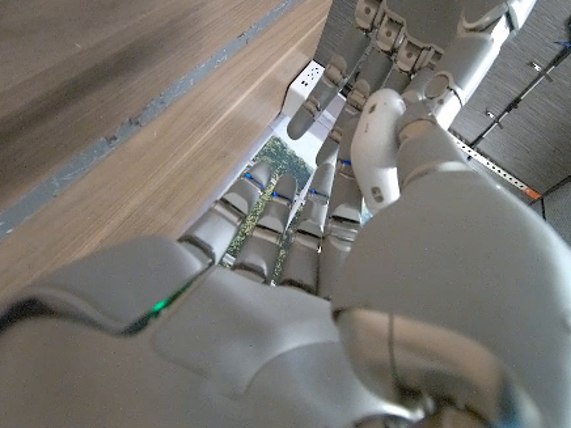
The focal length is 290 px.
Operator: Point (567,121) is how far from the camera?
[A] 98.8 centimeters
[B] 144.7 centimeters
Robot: B
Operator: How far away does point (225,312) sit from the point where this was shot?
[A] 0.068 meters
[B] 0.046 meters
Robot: A
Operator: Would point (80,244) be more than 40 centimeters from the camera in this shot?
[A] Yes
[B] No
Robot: B
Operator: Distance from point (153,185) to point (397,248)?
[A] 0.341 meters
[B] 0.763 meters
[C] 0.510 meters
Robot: A
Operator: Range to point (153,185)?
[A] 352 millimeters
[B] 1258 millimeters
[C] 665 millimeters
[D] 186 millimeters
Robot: A
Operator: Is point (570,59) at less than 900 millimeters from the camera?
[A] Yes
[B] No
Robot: B
